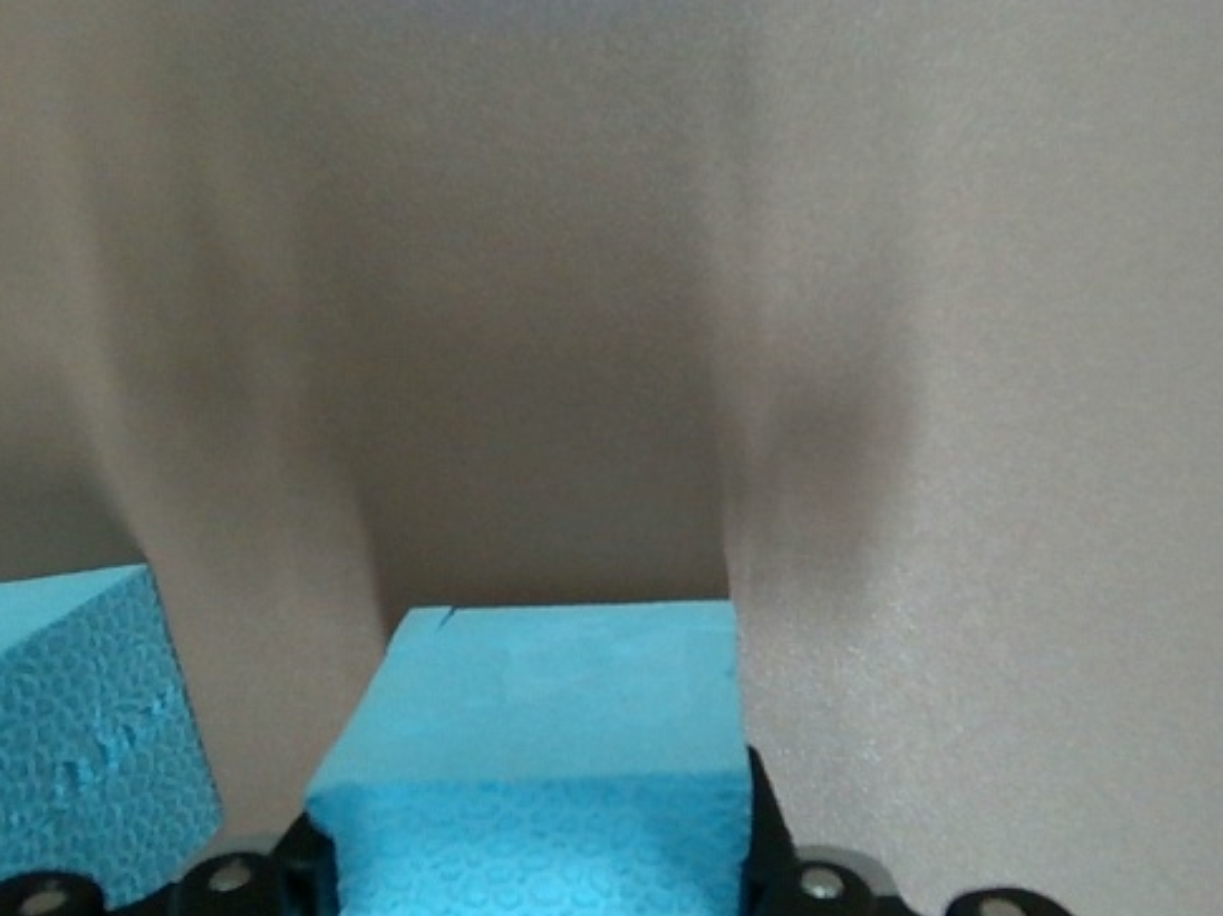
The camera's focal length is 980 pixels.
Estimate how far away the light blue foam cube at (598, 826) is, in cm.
12.6
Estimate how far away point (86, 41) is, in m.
0.172
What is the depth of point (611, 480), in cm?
18.0
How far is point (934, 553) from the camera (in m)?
0.177
